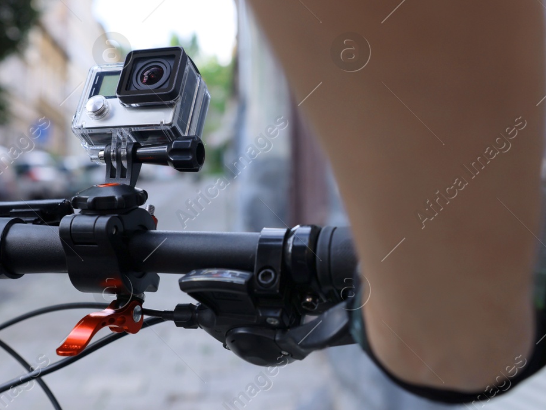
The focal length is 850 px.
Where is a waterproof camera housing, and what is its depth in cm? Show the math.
Pixel: (141, 101)
Endpoints: (72, 121), (204, 82)
Size in pixels = √((204 − 72)² + (121 − 82)²) = 138 px
Actual size ≈ 6.8 cm
Depth = focal length × actual size ÷ size in pixels = 850 × 6.8 ÷ 138 = 41.9 cm
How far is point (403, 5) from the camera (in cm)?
26.8
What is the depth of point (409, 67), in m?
0.277
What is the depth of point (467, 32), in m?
0.271
